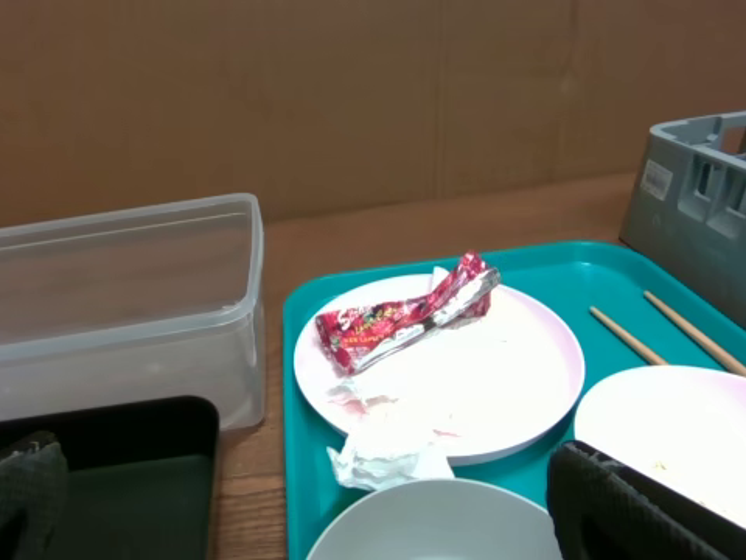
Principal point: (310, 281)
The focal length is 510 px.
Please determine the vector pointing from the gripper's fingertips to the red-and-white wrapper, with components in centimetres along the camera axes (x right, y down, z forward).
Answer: (4.2, 0.1, 25.5)
